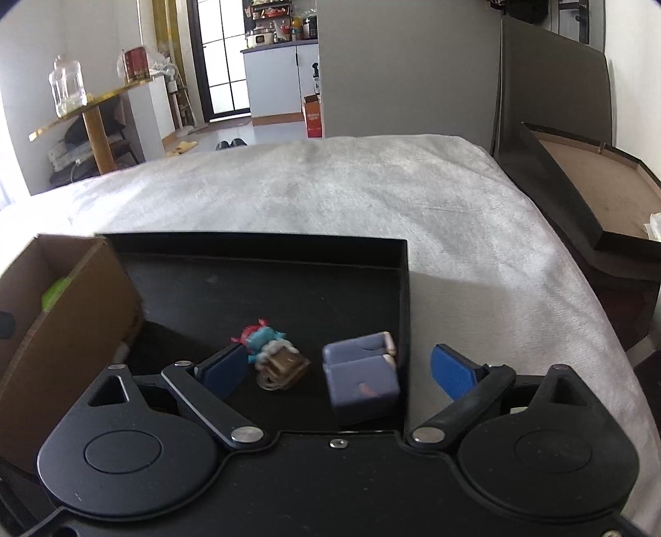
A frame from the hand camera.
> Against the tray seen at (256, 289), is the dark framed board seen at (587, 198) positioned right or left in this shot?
right
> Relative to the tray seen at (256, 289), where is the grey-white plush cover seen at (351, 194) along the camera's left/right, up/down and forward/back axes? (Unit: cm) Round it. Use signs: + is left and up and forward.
(-9, 13, 15)
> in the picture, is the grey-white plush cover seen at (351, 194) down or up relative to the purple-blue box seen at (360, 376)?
up
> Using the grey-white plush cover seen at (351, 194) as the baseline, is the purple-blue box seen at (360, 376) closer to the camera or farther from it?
closer
